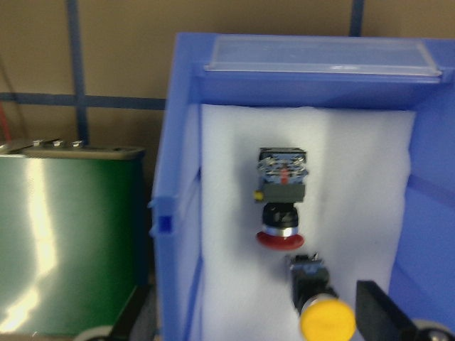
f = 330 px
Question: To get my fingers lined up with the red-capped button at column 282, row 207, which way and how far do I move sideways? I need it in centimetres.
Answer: It comes to 2.9 centimetres right.

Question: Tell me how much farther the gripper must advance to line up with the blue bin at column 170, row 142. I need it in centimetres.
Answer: 3.3 centimetres ahead.

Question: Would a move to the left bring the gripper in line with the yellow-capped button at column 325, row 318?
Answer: No

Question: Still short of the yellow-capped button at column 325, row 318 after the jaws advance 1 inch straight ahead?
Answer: Yes

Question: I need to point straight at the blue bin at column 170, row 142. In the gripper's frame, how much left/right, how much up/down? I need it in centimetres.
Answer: To line the gripper up with the blue bin at column 170, row 142 in its own frame, it should move 4.4 centimetres left and 7.0 centimetres up.

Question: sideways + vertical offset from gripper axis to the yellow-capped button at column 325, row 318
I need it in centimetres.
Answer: Move the gripper 5.3 centimetres right and 4.9 centimetres down.

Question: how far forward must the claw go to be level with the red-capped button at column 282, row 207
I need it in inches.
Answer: About 3.9 inches.

